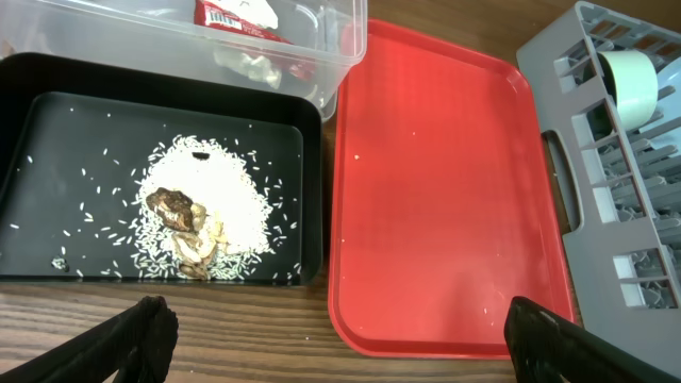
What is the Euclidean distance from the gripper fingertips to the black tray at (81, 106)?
0.342 metres
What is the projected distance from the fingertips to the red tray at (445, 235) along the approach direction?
0.261 metres
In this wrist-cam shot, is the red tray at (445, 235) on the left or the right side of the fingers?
right
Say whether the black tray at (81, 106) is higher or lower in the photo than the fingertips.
higher
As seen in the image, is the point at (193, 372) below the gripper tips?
yes
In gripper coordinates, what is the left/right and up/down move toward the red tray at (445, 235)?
0.119 metres to the right, then 0.145 metres down
